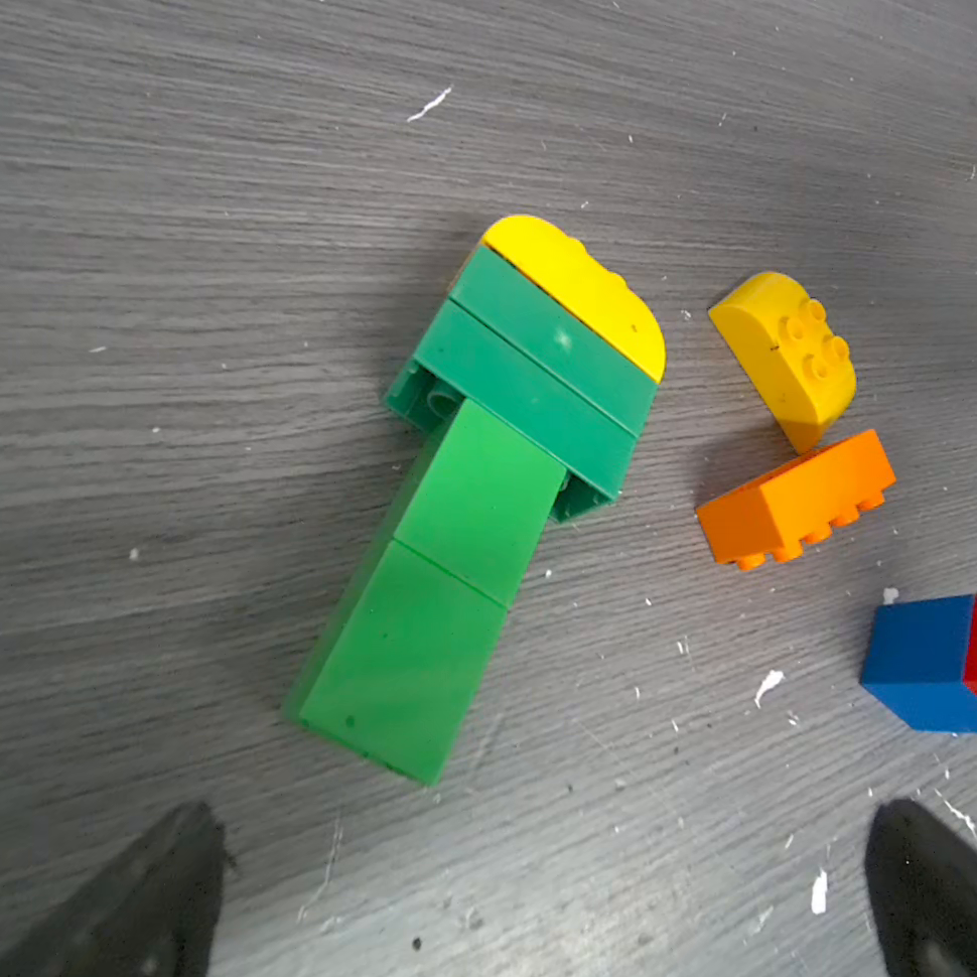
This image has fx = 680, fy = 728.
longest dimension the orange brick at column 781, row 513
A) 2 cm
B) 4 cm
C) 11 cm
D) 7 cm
D)
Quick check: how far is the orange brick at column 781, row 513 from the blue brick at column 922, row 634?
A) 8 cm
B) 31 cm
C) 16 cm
A)
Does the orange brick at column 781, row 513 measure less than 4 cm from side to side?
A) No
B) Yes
B)
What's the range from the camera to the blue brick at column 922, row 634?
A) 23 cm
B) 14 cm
A)
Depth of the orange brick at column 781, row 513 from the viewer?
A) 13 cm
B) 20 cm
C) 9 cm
B)
